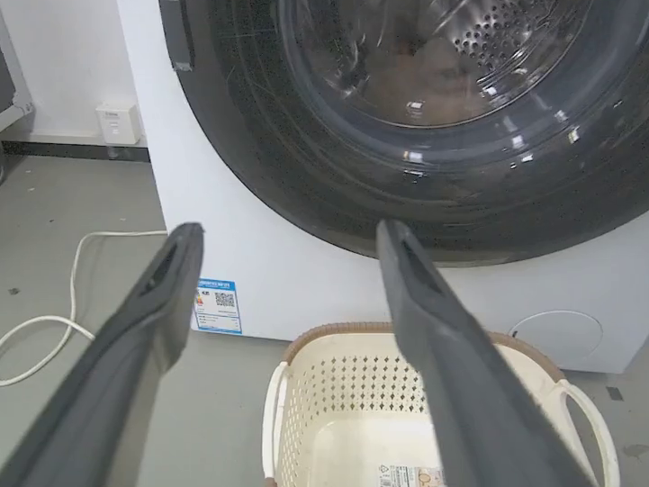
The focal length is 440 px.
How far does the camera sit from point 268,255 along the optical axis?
55.4 cm

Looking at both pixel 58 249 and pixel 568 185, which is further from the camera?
pixel 58 249

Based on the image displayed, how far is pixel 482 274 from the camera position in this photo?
53.6cm

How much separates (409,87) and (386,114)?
0.035 metres

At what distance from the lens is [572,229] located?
429 millimetres

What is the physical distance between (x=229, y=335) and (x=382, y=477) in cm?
30.0

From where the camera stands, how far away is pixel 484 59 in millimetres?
415

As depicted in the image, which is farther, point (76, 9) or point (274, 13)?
point (76, 9)

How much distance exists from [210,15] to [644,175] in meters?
0.399

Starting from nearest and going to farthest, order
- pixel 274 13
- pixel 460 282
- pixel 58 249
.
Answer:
pixel 274 13 < pixel 460 282 < pixel 58 249

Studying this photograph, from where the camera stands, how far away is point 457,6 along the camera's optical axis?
38.7 centimetres

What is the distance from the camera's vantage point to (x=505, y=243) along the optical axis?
1.468ft

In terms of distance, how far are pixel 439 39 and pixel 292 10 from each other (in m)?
0.141

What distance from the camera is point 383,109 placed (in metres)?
0.453

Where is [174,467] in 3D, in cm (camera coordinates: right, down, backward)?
(-18.6, 27.7, -55.0)

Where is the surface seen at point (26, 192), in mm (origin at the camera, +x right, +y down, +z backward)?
(-753, -127, -1051)

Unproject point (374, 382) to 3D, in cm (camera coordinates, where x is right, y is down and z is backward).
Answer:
(6.1, 17.4, -57.4)

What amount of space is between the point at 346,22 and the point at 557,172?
0.786 feet

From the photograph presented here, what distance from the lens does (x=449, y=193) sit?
435 millimetres

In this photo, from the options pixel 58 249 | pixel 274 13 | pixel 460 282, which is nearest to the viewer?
pixel 274 13

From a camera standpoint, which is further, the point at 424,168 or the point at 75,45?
the point at 75,45

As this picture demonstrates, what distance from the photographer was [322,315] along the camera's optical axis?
61.4 cm

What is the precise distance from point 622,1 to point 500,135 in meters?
0.150
